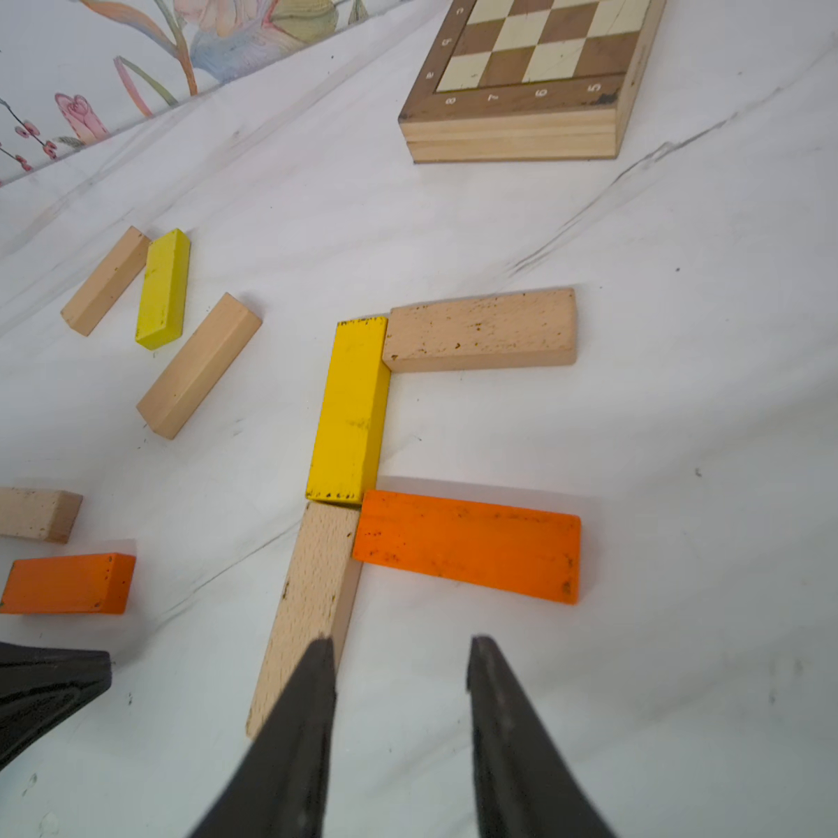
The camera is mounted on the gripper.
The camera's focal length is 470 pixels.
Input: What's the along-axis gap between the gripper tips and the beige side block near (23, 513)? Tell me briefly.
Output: The approach depth from the fingertips to the beige side block near (23, 513) is about 171mm.
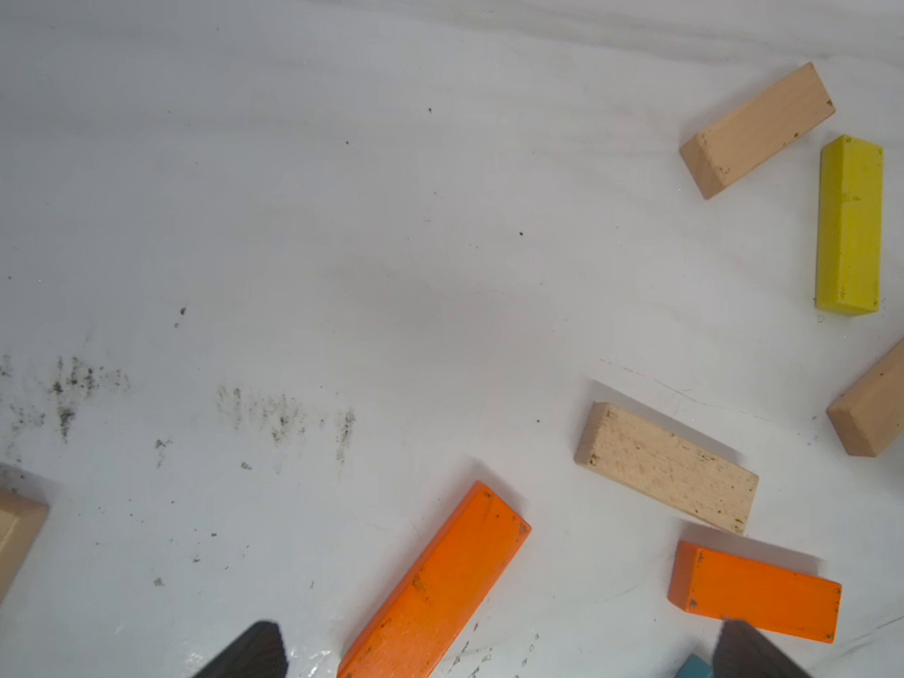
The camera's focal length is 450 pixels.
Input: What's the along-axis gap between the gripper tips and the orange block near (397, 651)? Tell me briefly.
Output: The approach depth from the fingertips to the orange block near (397, 651) is about 53mm.
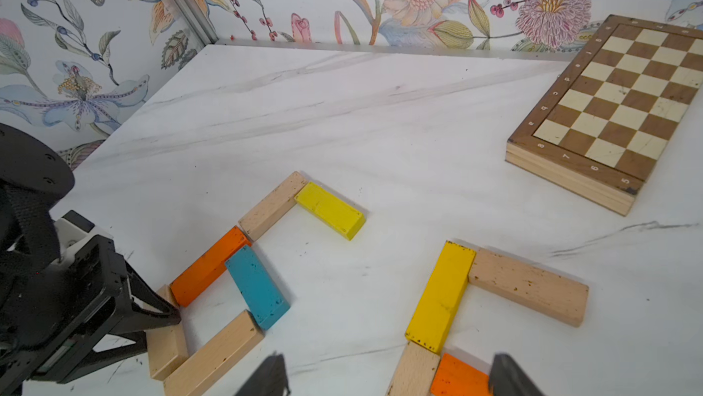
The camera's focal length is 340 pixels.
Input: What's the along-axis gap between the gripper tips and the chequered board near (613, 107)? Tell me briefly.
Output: The approach depth from the fingertips to the chequered board near (613, 107) is about 280mm.
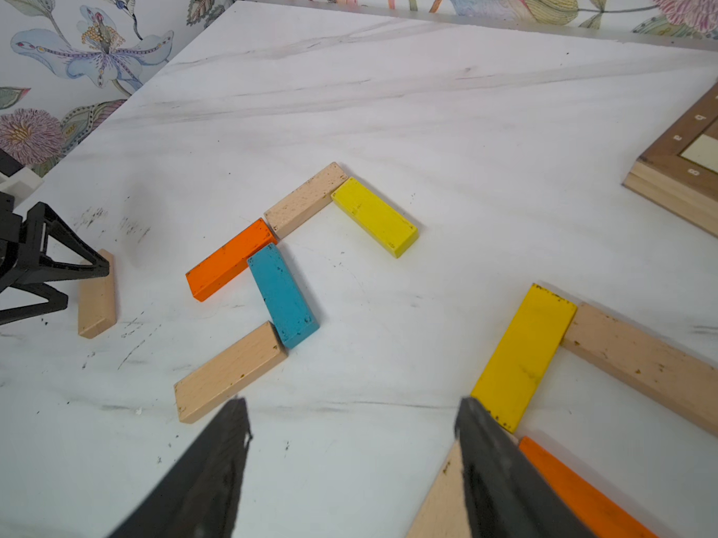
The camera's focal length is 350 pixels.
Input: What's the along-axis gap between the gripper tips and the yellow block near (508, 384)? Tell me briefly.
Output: The approach depth from the fingertips to the yellow block near (508, 384) is about 94mm.
